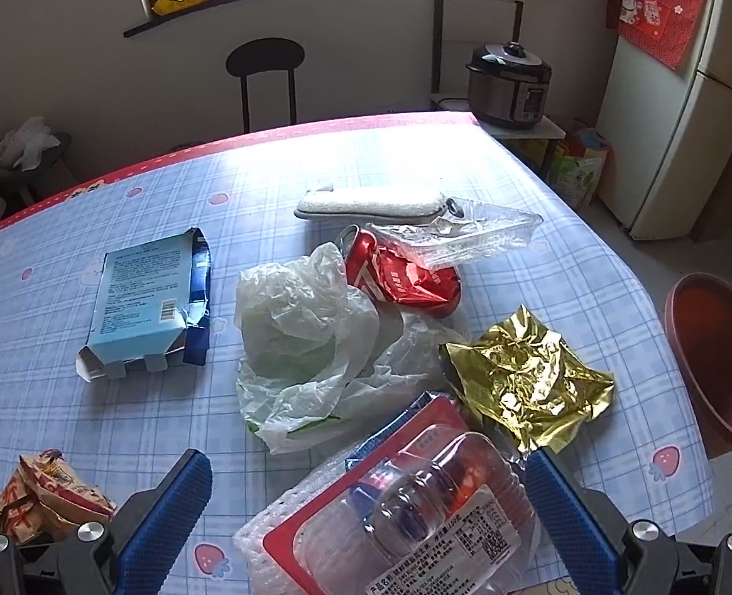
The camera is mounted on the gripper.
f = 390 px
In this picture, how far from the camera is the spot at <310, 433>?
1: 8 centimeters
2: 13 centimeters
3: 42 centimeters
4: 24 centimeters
4: 24 centimeters
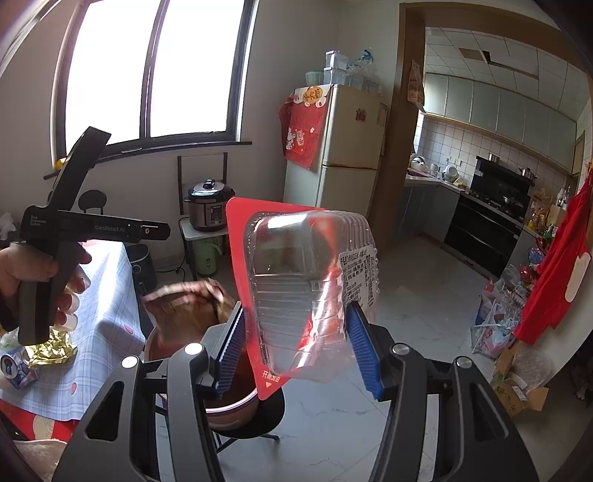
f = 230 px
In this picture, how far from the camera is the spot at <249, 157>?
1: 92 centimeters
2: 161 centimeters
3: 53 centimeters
2: 161 centimeters
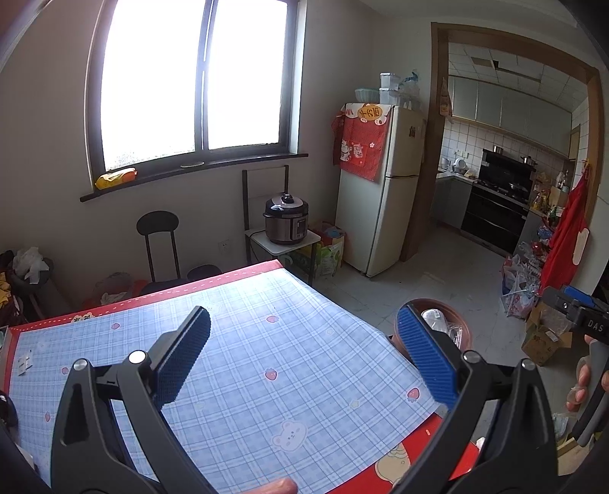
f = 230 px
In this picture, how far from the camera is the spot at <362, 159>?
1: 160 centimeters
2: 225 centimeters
1: 160 centimeters
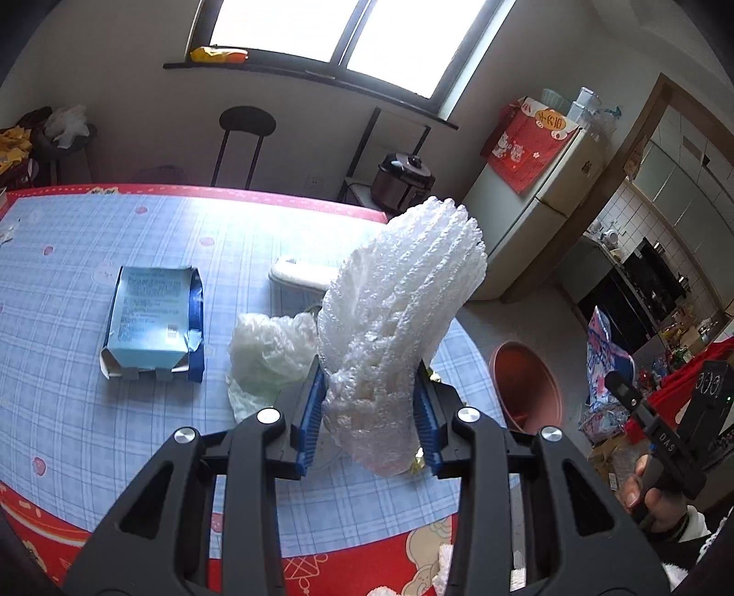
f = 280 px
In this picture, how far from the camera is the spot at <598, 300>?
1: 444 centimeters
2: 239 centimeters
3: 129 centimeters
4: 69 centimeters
2: 239 centimeters
